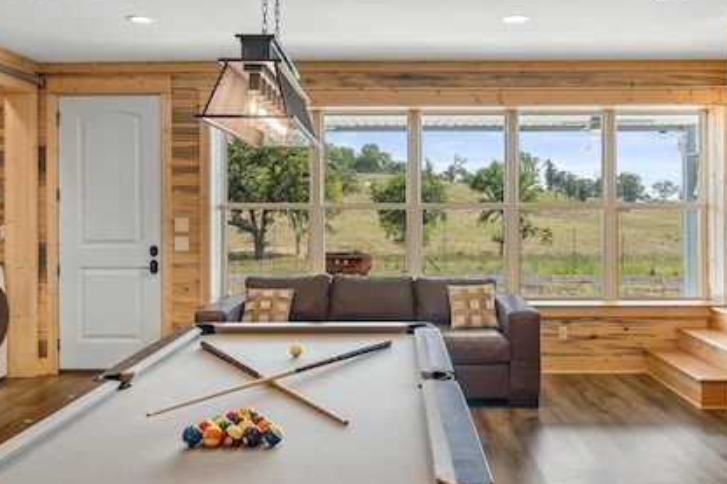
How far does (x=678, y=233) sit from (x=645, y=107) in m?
1.16

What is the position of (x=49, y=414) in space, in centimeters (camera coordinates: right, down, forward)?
(-91, 50, 201)

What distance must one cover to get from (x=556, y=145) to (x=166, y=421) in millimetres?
4577

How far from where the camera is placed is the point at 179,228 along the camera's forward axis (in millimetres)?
5668

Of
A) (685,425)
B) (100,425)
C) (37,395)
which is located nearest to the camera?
(100,425)

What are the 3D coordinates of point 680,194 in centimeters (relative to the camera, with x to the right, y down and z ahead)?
(283, -42, 570)

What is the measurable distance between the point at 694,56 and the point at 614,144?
3.14ft

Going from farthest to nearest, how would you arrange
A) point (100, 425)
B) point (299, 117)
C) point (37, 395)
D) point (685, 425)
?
1. point (37, 395)
2. point (685, 425)
3. point (299, 117)
4. point (100, 425)

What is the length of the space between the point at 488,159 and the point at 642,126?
1402 millimetres

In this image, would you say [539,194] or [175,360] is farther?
[539,194]

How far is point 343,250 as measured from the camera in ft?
19.2

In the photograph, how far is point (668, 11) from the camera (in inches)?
155

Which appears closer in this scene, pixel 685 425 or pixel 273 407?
pixel 273 407

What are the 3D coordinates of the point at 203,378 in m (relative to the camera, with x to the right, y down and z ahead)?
(-0.61, 0.52, 2.61)

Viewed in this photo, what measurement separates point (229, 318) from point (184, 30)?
2039 mm

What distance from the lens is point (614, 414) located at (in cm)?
434

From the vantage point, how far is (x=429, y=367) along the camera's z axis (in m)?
2.54

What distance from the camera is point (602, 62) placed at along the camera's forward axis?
5.38 m

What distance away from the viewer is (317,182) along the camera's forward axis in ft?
19.0

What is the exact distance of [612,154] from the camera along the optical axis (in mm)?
5660

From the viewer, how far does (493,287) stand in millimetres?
5117

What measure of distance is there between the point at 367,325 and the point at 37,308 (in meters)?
3.42

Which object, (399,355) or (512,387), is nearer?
(399,355)
